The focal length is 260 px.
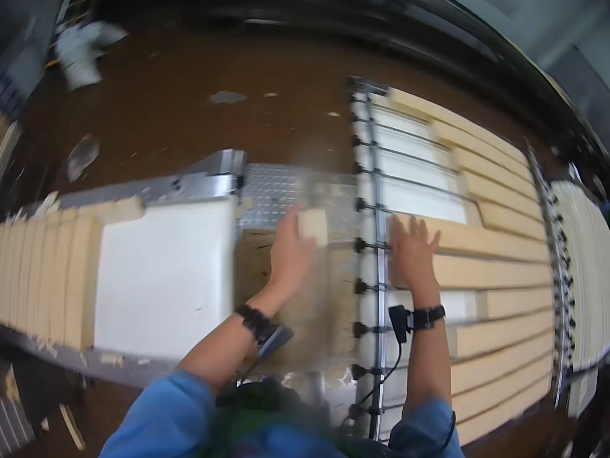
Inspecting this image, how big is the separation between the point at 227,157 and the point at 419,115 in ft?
2.083

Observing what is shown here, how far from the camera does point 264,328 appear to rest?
0.407 metres

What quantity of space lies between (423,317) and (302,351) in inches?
35.11

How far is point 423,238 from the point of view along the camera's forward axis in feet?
1.685

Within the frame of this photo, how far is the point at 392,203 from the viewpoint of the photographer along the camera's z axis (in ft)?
2.077

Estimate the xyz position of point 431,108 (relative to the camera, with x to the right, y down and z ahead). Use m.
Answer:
(0.442, -0.436, 0.788)

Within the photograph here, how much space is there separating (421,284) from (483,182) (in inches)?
23.18

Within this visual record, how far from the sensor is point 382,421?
0.445m

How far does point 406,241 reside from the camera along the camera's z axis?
19.68 inches

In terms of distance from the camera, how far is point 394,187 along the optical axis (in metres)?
0.667

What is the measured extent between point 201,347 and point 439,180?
2.531 feet

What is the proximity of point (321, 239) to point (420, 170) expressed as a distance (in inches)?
16.61

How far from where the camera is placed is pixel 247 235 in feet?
3.976

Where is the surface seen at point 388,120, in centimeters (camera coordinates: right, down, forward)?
(26.3, -35.1, 76.0)

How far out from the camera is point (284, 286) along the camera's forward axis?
0.432m

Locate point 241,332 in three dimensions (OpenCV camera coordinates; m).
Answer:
(-0.099, 0.155, 0.370)

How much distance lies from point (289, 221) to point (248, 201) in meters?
1.152

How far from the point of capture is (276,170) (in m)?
1.621
